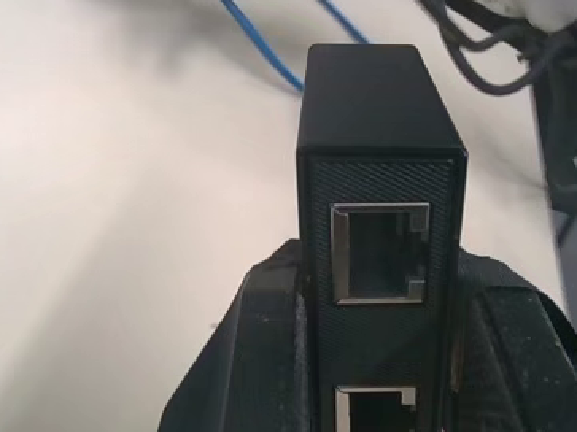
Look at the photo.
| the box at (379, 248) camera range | 8 cm |
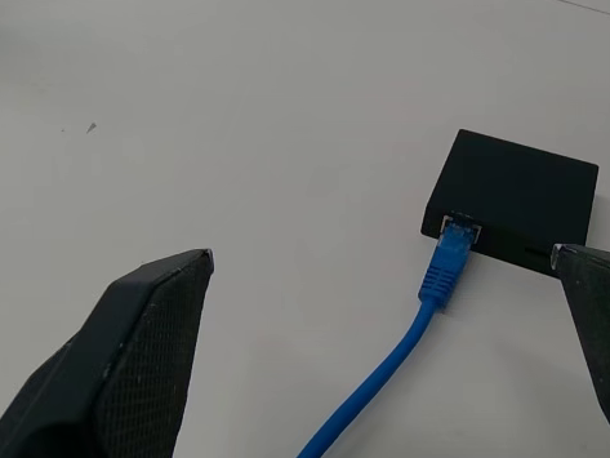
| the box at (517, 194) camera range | 17 cm |
